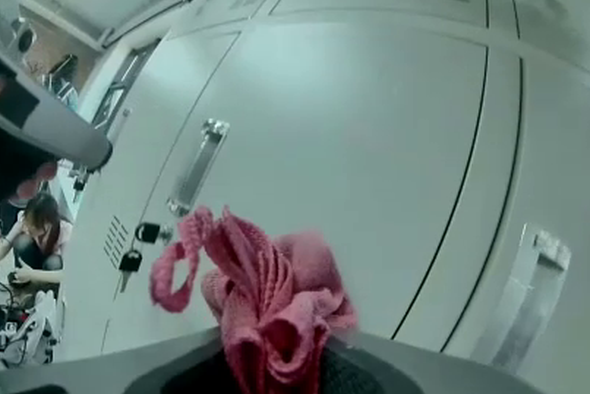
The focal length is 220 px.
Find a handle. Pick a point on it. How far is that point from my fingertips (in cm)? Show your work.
Where the fingertips would meet: pixel (262, 324), depth ≈ 10.7 cm
Handle: pixel (180, 202), depth ≈ 22.7 cm
Forward = object depth − fingertip depth = 22.7 − 10.7 = 12.0 cm
Right of the fingertips ≈ -9.6 cm
Down from the fingertips ≈ -7.1 cm
Total distance = √(forward² + right² + down²) = √(12.0² + (-9.6)² + (-7.1)²) = 16.9 cm
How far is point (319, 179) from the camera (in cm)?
16.2
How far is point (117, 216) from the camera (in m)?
0.29
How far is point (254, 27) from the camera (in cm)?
24.2
